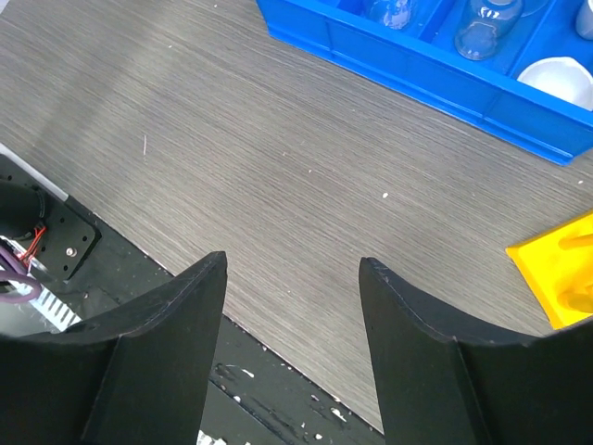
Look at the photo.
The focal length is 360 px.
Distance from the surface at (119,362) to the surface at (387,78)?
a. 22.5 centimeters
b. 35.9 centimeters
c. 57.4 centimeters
b.

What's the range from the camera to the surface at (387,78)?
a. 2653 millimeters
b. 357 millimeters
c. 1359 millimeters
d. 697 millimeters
b.

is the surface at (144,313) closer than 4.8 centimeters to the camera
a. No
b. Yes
a.

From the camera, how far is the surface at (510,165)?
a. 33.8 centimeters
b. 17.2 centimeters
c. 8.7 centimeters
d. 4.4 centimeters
a.

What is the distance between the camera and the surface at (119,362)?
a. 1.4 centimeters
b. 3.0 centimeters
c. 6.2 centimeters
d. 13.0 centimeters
c.

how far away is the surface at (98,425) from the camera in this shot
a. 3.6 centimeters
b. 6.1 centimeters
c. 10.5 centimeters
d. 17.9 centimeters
b.

